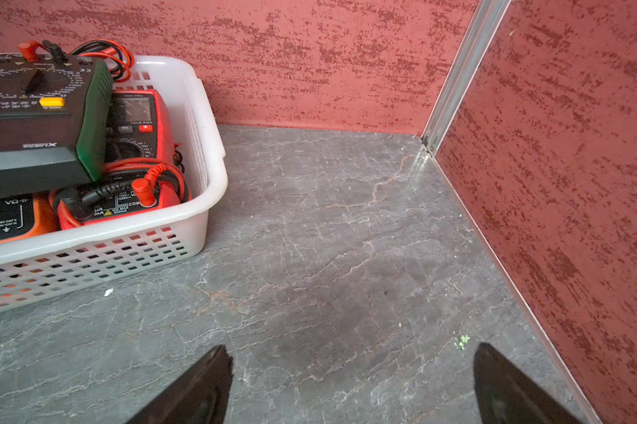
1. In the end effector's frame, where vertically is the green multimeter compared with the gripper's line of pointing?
Up 3.2in
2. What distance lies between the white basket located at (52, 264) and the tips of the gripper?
9.3in
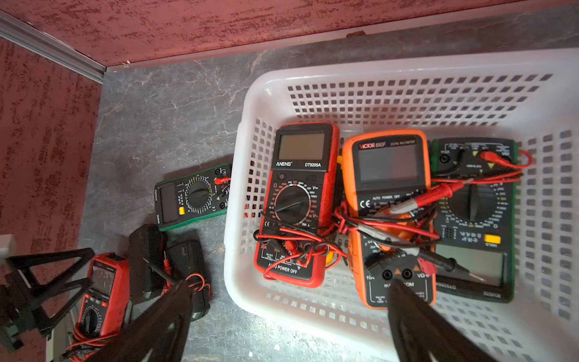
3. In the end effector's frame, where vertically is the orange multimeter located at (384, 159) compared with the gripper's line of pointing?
Up 0.4in
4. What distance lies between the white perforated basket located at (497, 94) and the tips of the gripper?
11.0in
